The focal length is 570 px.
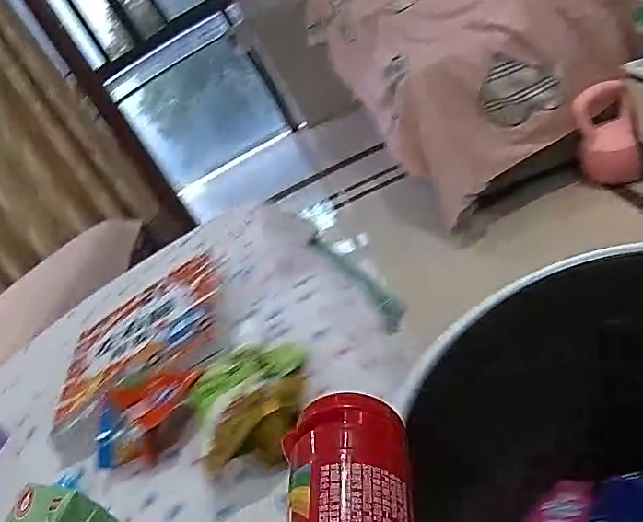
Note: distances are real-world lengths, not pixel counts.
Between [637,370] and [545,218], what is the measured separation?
113.8cm

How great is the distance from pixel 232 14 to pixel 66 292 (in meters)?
2.451

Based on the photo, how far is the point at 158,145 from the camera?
3.695 m

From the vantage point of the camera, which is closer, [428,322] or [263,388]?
[263,388]

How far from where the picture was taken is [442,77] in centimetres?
128.7

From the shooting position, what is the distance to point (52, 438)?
383mm

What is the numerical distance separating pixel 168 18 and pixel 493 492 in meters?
3.778

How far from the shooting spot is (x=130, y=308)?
1.684 ft

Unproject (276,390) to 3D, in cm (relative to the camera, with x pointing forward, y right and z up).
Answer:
(27.7, -2.2, -6.4)

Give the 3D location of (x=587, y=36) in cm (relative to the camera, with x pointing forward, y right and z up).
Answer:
(119.6, 61.0, 58.5)

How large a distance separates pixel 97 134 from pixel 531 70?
1.649m

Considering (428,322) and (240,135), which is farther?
(240,135)

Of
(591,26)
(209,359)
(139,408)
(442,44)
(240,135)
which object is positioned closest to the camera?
(139,408)

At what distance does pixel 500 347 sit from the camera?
0.258 metres

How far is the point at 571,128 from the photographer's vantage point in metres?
1.297

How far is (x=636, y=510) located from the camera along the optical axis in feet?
0.727

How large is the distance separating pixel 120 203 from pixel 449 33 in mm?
1465

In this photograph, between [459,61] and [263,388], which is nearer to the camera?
[263,388]

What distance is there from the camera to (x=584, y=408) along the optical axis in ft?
0.895

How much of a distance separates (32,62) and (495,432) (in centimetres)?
227.6

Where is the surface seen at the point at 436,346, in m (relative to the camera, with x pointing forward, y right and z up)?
(0.248, 0.051, -0.037)

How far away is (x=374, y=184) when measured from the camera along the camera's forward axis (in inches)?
82.72

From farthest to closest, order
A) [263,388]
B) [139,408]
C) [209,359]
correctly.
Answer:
[209,359] → [139,408] → [263,388]
